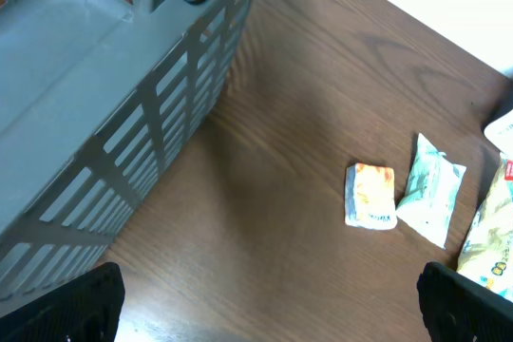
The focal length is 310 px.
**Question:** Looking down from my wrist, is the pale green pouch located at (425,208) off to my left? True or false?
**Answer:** false

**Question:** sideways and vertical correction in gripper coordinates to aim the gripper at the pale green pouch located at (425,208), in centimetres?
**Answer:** 18.6 centimetres to the right and 12.7 centimetres down

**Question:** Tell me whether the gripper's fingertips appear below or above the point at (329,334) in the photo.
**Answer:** above

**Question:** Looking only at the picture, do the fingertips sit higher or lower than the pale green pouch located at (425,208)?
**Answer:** lower

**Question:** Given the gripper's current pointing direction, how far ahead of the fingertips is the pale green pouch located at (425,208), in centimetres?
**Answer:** about 23.6 centimetres

